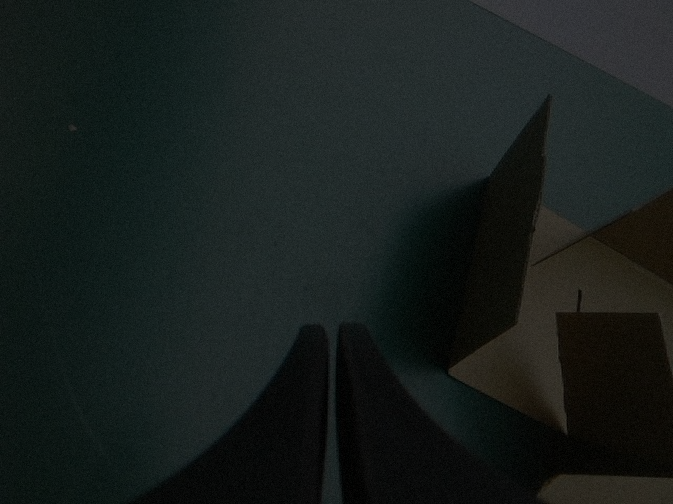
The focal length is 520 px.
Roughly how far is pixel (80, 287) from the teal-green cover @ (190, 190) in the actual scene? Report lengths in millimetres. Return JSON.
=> {"estimate_mm": 92}
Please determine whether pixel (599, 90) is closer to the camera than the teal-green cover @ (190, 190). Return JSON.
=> {"estimate": false}
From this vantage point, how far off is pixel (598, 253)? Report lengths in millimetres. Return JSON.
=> {"estimate_mm": 458}
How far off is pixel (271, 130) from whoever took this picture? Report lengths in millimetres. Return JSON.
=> {"estimate_mm": 397}
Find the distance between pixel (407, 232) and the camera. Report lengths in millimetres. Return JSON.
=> {"estimate_mm": 410}
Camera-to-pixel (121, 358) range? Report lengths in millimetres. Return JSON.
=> {"estimate_mm": 291}
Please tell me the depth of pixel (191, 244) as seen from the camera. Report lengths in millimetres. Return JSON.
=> {"estimate_mm": 335}
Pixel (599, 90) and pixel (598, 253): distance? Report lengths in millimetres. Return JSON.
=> {"estimate_mm": 248}
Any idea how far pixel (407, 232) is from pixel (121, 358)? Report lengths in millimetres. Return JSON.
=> {"estimate_mm": 223}
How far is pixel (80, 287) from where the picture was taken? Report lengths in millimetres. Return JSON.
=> {"estimate_mm": 298}
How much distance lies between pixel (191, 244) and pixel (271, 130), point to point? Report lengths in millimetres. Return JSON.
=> {"estimate_mm": 114}
